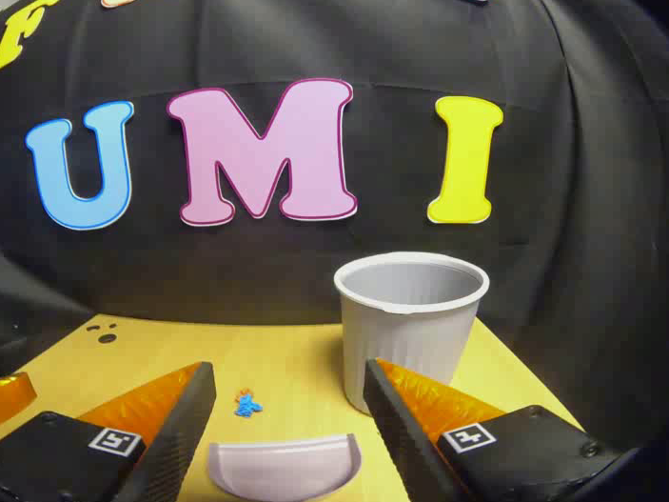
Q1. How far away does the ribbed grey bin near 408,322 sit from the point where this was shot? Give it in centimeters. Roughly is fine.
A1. Close to 34 cm.

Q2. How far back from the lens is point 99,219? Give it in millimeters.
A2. I'd estimate 581 mm.

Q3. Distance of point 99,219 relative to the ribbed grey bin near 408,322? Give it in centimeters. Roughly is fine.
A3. Straight line: 73 cm.

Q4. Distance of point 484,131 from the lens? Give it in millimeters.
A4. 592 mm, roughly.

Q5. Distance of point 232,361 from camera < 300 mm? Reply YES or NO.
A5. NO

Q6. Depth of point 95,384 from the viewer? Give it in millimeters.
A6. I'd say 421 mm.

